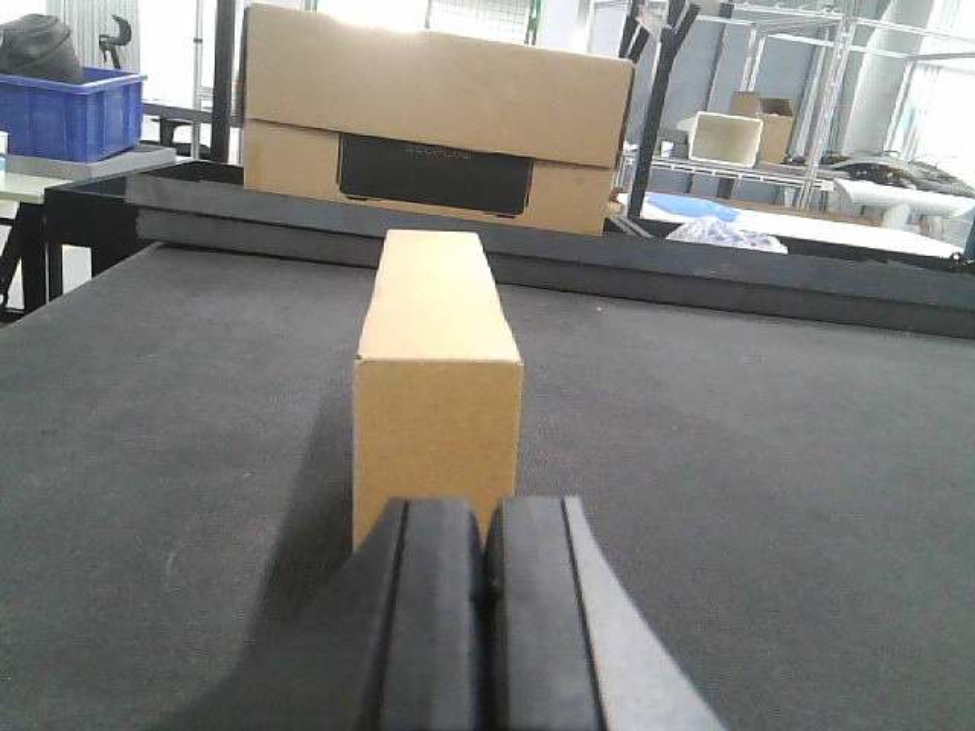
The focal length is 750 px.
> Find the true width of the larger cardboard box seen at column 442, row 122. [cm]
21.3 cm.
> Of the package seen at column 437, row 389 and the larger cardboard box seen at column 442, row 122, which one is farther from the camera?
The larger cardboard box.
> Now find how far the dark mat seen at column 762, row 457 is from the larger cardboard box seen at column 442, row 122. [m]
0.572 m.
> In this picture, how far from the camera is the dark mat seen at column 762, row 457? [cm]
58.2 cm.
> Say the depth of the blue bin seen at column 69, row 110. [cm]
149.4 cm.
